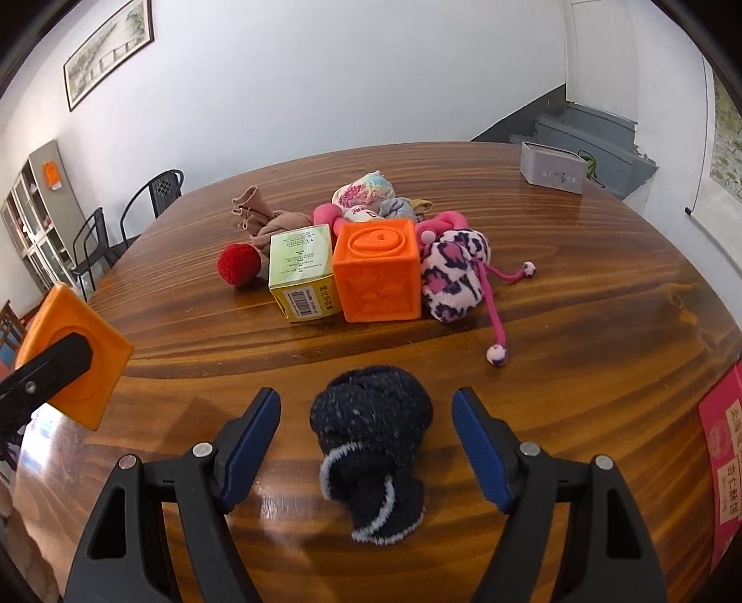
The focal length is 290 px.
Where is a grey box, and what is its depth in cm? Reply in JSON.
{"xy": [545, 166], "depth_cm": 33.3}
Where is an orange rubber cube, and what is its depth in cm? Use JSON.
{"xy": [377, 256], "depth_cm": 16.7}
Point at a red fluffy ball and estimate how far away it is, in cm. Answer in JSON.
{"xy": [238, 265], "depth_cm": 23.2}
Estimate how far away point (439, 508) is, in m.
0.108
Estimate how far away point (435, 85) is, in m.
1.254
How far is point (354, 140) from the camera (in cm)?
153.9
